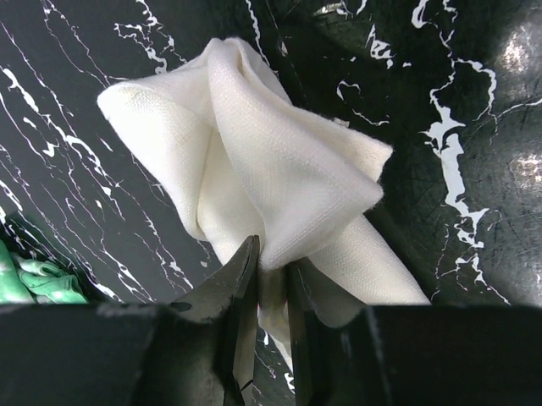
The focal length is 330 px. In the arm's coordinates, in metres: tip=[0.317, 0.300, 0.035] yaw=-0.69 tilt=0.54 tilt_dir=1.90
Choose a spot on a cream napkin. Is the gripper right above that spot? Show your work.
Cream napkin: pixel (271, 161)
Spot straight below the gripper: (292, 221)
Error right in the picture ≈ 0.004 m
Error up in the picture ≈ 0.047 m
Picture right, in the arm's axes = (cos(yaw), sin(yaw)) = (cos(-0.69), sin(-0.69)) = (0.771, -0.637)
Picture up, in the arm's axes = (-sin(yaw), cos(yaw)) = (0.637, 0.771)
Move = error right × picture right + error up × picture up = 0.004 × (0.771, -0.637) + 0.047 × (0.637, 0.771) = (0.033, 0.034) m
Target = tip + move = (0.317, 0.300) + (0.033, 0.034) = (0.350, 0.334) m
Length of the move = √(0.033² + 0.034²) = 0.047 m
Lined up (within 0.02 m)? 0.047 ≥ 0.02, so no
